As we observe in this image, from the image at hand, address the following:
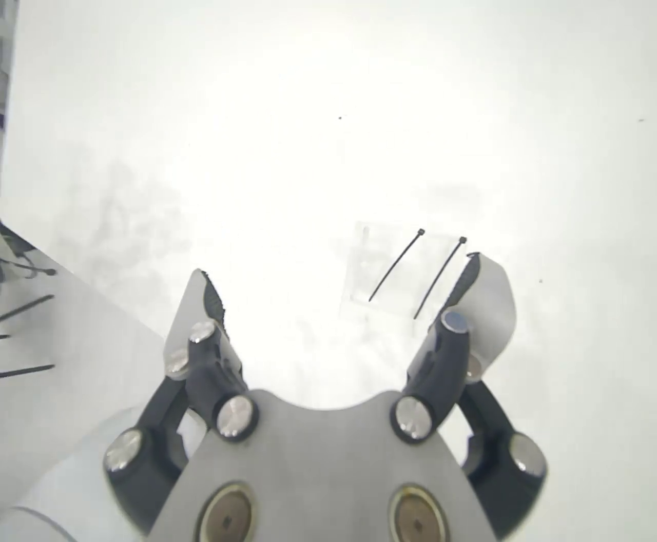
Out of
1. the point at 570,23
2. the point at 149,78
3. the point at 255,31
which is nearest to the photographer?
the point at 570,23

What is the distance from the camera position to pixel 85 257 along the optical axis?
364 mm

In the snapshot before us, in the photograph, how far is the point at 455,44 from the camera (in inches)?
7.95

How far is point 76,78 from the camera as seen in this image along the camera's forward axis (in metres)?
0.329

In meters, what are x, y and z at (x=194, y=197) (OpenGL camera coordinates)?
(-0.179, 0.078, -0.296)

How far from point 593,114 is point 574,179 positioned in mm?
50

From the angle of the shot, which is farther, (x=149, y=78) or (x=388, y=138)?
(x=149, y=78)

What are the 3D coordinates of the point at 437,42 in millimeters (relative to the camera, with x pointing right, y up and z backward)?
(93, 192, -206)

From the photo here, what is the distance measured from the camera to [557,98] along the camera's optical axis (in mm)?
188

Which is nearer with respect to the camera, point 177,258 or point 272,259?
point 272,259

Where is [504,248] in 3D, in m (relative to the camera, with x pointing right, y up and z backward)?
(0.157, 0.009, -0.212)

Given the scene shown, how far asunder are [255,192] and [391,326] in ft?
0.708

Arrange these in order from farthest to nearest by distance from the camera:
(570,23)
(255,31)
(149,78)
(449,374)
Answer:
1. (149,78)
2. (255,31)
3. (570,23)
4. (449,374)

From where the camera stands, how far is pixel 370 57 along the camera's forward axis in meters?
0.222

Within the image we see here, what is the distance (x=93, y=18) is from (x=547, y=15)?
53.8 cm

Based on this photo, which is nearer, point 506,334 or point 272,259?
point 506,334

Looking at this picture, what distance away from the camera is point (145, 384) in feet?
4.689

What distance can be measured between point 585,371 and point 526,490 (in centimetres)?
23.4

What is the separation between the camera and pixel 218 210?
0.289 metres

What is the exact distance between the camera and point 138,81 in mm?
300

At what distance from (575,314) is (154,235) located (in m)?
0.485

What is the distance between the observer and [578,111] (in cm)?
18.6

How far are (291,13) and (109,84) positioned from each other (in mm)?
278
